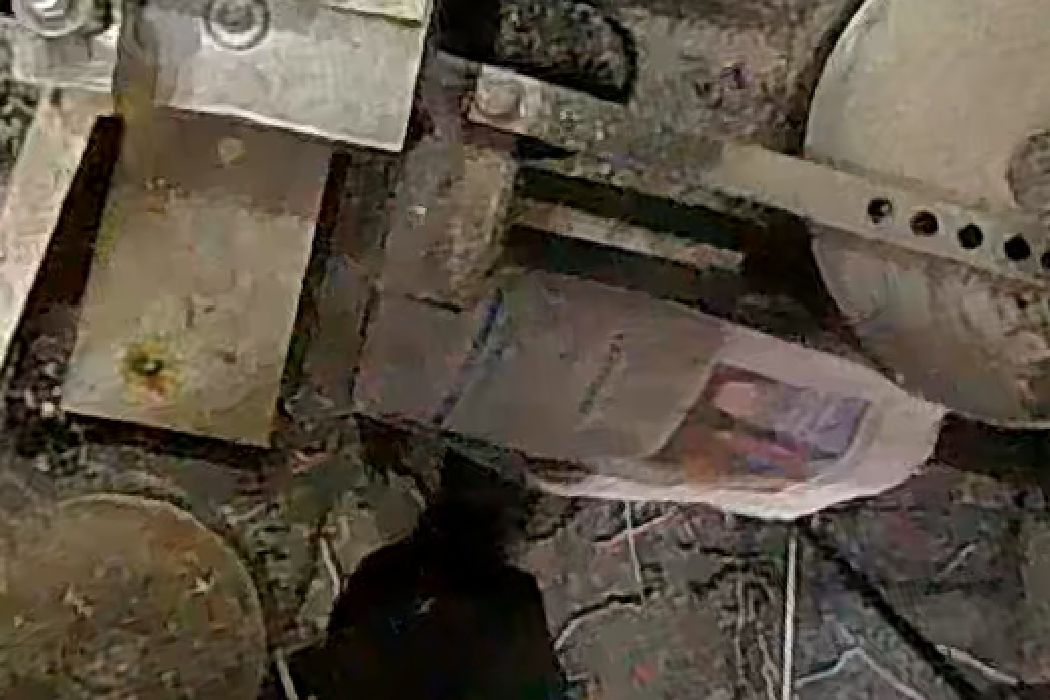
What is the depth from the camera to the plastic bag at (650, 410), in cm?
60.1
